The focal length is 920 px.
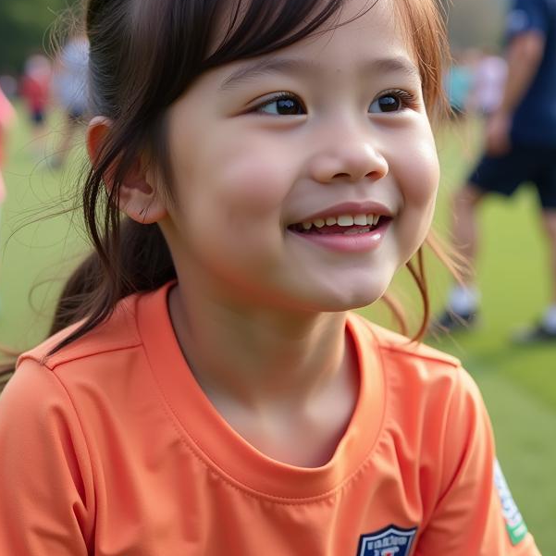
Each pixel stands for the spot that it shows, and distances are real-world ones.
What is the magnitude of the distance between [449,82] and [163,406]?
2.64ft

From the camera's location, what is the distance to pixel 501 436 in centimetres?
381

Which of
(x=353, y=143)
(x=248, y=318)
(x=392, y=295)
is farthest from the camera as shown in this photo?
(x=392, y=295)

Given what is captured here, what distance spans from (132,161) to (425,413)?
615 mm

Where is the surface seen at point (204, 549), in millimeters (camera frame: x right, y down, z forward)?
(-103, 382, 1305)

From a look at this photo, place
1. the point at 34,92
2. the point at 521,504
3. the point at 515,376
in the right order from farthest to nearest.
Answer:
the point at 34,92, the point at 515,376, the point at 521,504

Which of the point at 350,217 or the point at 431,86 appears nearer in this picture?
the point at 350,217

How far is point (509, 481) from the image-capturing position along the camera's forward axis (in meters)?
3.38

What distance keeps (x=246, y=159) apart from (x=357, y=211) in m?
0.17

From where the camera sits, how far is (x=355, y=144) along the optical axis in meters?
1.20

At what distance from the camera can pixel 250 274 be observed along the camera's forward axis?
1243 mm

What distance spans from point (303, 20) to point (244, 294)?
0.40m

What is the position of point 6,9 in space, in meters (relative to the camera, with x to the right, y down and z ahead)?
(-20.11, -19.93, 68.04)

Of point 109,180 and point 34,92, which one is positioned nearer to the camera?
point 109,180

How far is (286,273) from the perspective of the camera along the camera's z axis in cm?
123

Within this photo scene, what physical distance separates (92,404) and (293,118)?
0.48m

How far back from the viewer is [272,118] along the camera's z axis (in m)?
1.20

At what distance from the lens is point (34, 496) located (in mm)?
1208

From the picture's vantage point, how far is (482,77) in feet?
66.9

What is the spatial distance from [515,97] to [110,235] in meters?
3.97

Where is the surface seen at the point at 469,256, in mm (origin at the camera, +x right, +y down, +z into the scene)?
(1204, -134, 5715)

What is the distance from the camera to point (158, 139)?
4.34 feet

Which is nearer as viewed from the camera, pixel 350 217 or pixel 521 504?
pixel 350 217
